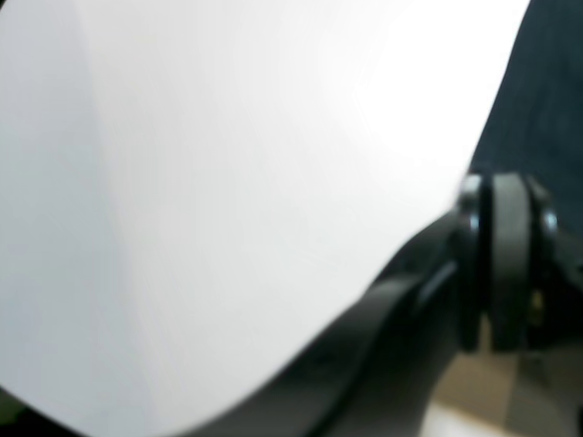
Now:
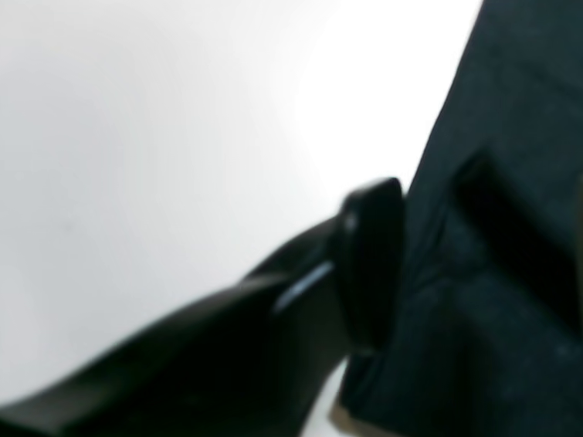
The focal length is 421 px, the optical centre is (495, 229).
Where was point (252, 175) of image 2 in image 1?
out of view
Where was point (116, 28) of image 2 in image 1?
out of view
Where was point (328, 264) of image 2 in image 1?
on the gripper
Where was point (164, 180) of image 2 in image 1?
out of view
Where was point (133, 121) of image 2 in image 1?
out of view
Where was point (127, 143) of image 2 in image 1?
out of view
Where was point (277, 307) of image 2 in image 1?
on the gripper
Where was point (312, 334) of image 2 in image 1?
on the gripper
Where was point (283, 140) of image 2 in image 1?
out of view
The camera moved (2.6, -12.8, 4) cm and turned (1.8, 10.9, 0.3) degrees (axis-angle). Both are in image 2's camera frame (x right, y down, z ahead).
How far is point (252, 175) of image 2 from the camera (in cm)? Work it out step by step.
In image 1: out of view, so can't triangulate
Depth ≈ 17.0 cm
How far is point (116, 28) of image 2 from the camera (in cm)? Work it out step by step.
In image 1: out of view, so can't triangulate
Depth ≈ 17.0 cm
